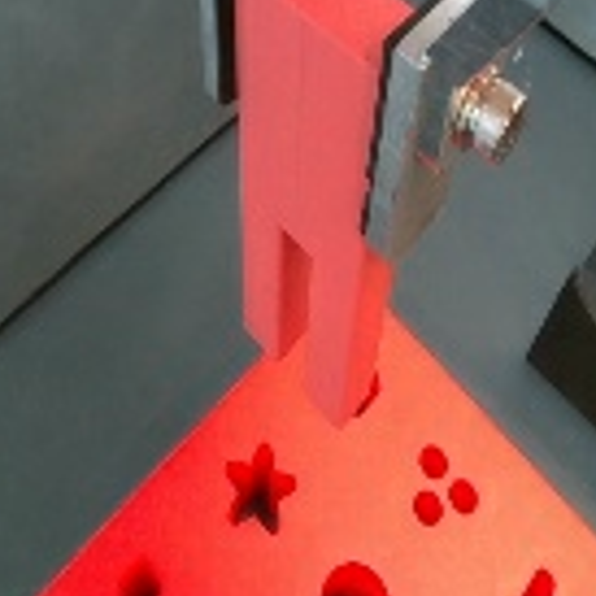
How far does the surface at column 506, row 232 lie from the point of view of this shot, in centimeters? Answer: about 50.6 cm
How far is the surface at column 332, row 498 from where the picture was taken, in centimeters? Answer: about 35.6 cm
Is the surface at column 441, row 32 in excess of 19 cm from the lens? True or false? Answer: false
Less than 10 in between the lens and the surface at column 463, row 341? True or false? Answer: false
